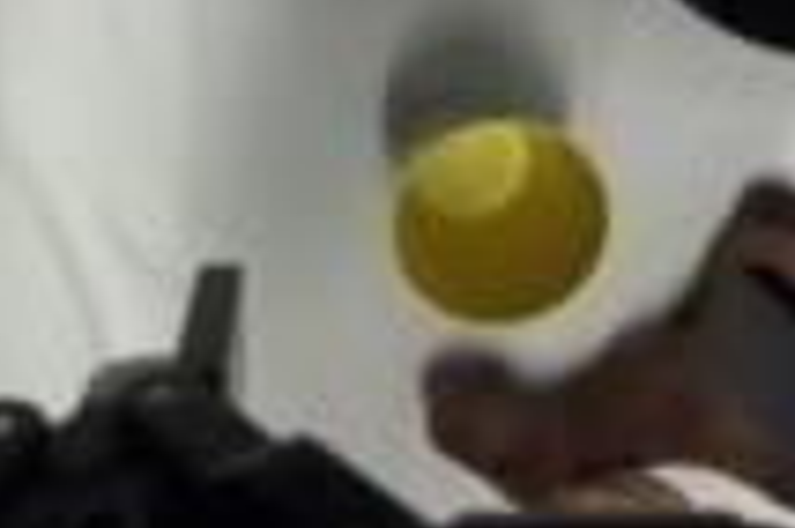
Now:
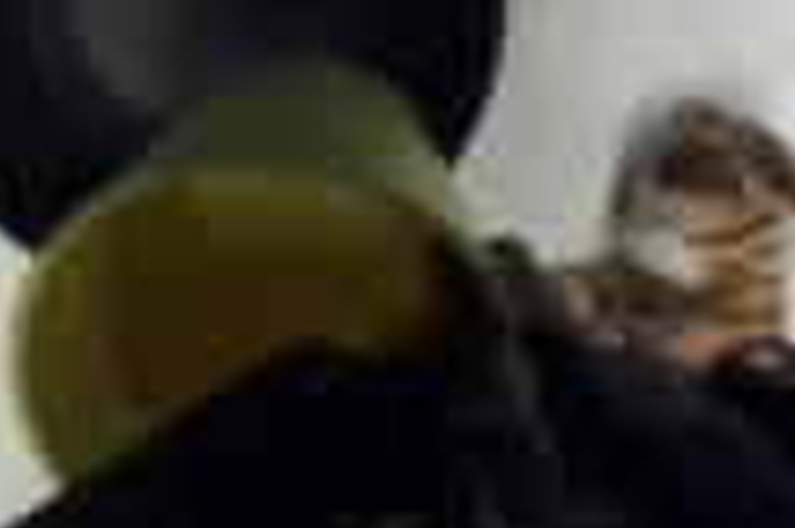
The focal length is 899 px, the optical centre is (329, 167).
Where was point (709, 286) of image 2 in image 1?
out of view
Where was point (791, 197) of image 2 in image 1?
out of view
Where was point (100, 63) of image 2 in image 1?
out of view
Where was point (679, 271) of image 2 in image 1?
out of view
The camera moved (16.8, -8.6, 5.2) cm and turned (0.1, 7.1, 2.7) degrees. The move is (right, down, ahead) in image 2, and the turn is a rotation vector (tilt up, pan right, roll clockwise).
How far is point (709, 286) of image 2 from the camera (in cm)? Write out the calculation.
Match in image 1: out of view, so can't triangulate
Depth ≈ 31.1 cm
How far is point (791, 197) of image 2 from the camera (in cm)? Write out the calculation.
Match in image 1: out of view, so can't triangulate
Depth ≈ 29.6 cm
